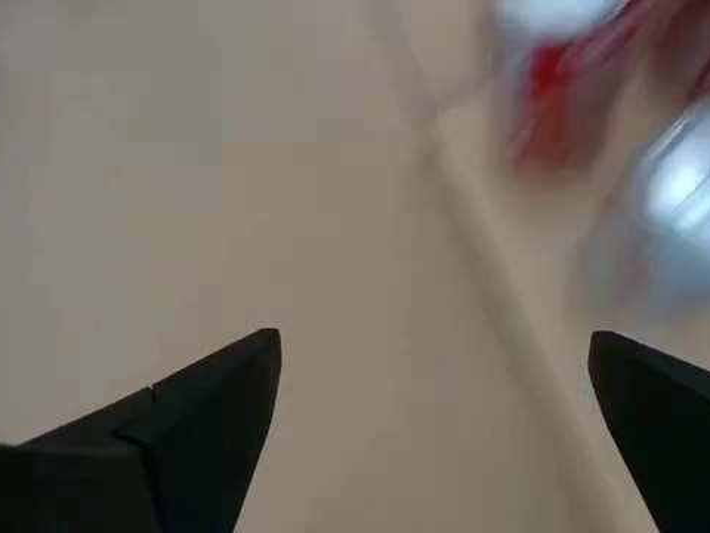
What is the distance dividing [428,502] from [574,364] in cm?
12.9

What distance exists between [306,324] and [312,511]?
125mm

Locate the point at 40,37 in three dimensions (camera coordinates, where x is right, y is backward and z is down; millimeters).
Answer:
(-323, -517, -236)

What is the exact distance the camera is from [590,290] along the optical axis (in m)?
0.25

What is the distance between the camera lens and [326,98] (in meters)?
0.39

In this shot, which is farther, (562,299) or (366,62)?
(366,62)

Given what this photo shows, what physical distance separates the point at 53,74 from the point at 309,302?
372 millimetres

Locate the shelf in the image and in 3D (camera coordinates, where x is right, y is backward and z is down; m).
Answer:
(536, 313), at (0.101, -0.260, 0.026)

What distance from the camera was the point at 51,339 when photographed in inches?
16.60

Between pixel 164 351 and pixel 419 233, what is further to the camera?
pixel 164 351

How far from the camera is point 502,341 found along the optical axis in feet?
1.00

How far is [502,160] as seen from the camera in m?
0.28

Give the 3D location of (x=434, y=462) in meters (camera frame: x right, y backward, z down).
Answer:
(0.051, -0.301, 0.125)

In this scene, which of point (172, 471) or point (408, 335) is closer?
point (172, 471)

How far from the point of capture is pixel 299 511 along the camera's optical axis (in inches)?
12.64

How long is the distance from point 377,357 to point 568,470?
137 mm

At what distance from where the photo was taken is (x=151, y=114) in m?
0.45

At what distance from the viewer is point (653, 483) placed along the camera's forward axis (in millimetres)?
81
